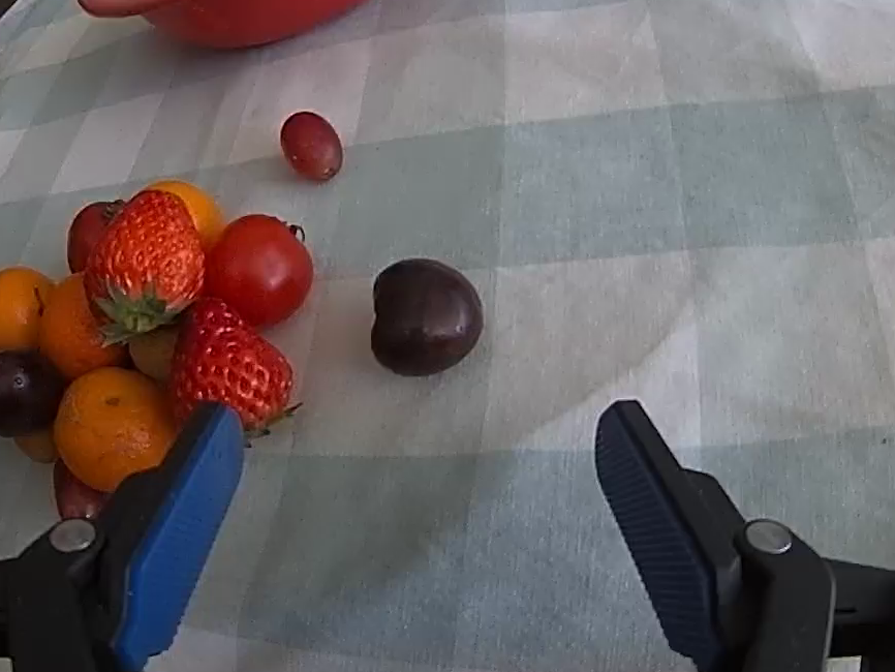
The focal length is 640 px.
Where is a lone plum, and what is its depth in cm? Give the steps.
Pixel: (426, 317)
Opposite edges: (427, 258), (427, 376)
Apparent span = 376 - 258 = 118 px
Real span ~ 2.9 cm
Distance from the camera = focal length * real span / apparent span = 640 * 2.9 / 118 = 15.7 cm
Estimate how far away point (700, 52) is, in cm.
19.4
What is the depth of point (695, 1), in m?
0.21
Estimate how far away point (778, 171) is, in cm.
16.3
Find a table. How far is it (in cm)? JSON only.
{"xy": [722, 108], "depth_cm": 18.0}
